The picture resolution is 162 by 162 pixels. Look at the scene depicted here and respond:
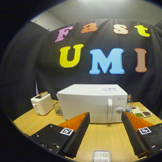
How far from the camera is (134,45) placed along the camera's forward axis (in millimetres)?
535

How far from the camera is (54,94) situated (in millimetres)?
937

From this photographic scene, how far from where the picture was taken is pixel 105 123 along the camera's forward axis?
38.9cm

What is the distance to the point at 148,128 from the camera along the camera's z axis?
0.04 metres

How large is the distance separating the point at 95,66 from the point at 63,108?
53.1 centimetres

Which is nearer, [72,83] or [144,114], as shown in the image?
[144,114]

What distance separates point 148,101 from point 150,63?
0.49m

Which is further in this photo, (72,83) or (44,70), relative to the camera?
(44,70)

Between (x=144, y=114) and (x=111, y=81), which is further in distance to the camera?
(x=111, y=81)

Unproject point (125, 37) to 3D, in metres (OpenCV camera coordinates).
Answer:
(0.419, -0.561, 0.563)

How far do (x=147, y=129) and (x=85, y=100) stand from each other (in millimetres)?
346

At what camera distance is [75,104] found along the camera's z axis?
0.40 metres

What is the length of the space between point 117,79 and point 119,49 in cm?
35.1

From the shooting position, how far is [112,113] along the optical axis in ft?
1.13

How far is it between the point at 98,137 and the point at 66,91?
0.35 metres

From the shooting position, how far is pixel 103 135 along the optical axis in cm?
28.2

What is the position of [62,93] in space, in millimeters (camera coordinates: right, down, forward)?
(-115, 81, 419)

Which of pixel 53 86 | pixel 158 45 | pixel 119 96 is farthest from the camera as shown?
pixel 53 86

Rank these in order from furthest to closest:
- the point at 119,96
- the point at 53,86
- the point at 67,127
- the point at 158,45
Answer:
1. the point at 53,86
2. the point at 158,45
3. the point at 119,96
4. the point at 67,127

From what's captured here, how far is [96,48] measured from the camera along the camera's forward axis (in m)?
0.71

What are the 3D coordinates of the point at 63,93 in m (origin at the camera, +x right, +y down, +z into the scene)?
(-0.101, 0.079, 0.415)

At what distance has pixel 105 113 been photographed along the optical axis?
1.177 feet

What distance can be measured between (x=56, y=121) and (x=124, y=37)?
1098mm
